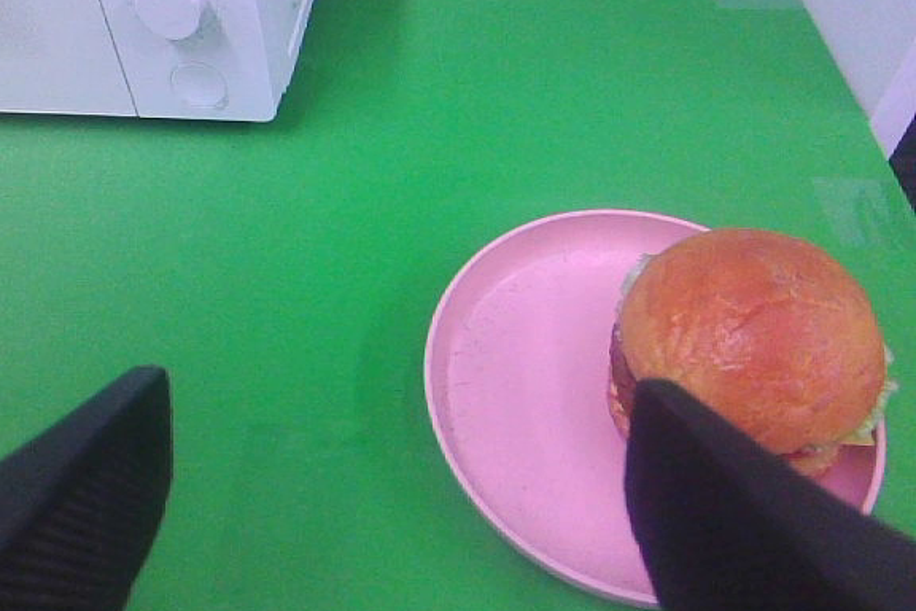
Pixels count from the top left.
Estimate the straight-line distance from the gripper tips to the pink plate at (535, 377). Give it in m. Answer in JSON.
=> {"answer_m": 0.298}
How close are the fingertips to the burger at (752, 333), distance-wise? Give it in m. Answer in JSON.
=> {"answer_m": 0.212}
